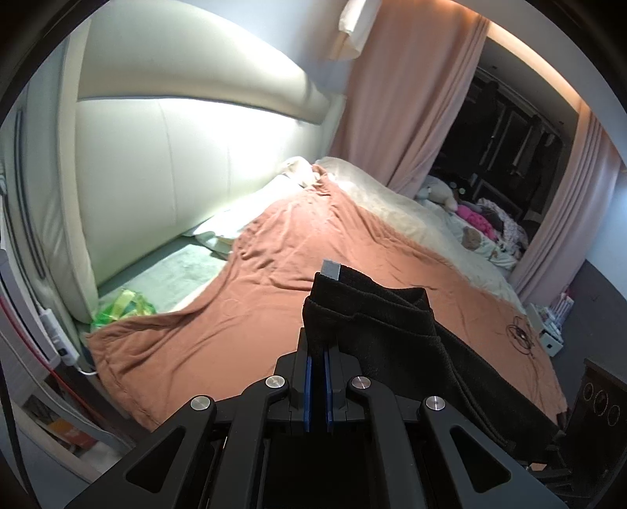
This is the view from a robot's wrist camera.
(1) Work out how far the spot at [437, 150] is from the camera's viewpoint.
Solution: ~1320 millimeters
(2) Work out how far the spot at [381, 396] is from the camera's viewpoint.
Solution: ~70 millimeters
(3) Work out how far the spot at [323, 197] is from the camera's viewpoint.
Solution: ~886 millimeters
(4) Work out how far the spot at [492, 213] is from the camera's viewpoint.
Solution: ~1569 millimeters
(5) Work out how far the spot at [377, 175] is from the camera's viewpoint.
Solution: ~1539 millimeters
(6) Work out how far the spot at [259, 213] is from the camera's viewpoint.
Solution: ~644 millimeters
